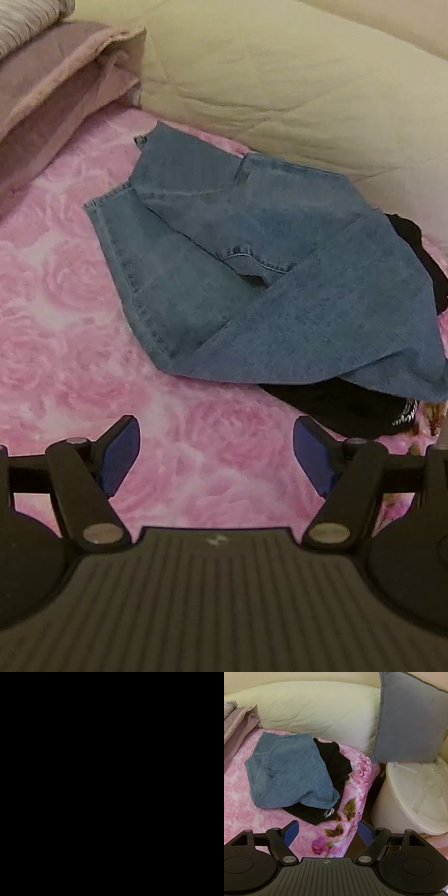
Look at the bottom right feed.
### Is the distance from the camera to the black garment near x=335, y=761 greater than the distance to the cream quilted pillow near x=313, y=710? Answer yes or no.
No

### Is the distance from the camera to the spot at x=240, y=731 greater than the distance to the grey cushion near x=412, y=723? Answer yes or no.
Yes

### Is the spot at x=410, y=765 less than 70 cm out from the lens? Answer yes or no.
Yes

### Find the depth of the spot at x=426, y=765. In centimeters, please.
~53.7 cm

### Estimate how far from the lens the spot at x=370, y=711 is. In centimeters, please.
~45.1 cm

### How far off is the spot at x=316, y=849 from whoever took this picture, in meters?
~0.376 m

